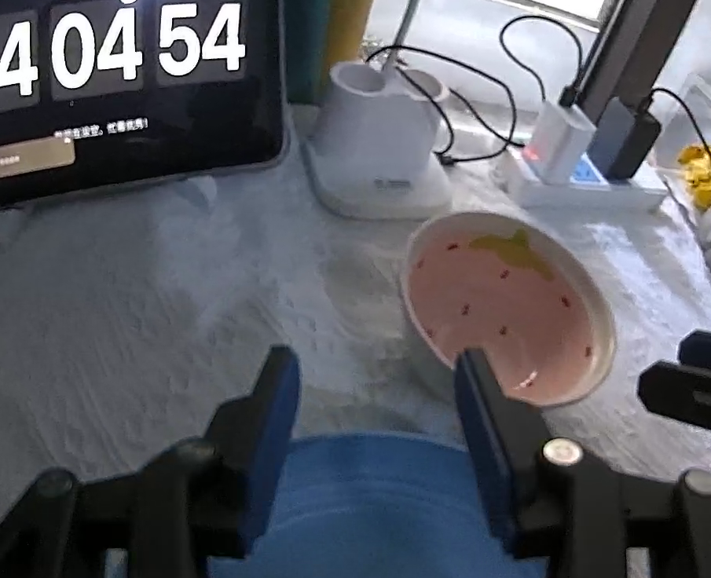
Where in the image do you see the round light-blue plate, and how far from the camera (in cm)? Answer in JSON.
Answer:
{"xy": [376, 568], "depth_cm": 17.4}

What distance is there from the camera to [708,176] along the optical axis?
380 millimetres

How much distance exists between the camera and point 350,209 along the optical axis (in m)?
0.318

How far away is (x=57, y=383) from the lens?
0.202m

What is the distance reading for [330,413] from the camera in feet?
0.760

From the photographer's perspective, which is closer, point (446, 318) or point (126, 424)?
point (126, 424)

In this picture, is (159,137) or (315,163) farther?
(315,163)

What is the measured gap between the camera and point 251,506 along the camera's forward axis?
76mm

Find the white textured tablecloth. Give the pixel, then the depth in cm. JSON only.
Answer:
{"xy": [62, 348], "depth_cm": 21.4}

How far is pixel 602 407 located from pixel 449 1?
1807 millimetres

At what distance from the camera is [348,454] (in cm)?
17.8

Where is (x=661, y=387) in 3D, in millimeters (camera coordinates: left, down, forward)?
(-101, 35, 135)

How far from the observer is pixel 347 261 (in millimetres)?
295

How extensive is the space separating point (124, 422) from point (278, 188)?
0.188 meters

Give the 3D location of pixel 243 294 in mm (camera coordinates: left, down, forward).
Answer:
(62, 4, 264)

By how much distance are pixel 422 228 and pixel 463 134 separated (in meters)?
0.206

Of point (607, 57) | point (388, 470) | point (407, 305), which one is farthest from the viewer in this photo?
point (607, 57)

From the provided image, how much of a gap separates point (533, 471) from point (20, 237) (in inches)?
11.67

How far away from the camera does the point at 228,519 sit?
71mm

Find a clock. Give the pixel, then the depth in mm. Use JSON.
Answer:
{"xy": [101, 57], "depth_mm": 235}
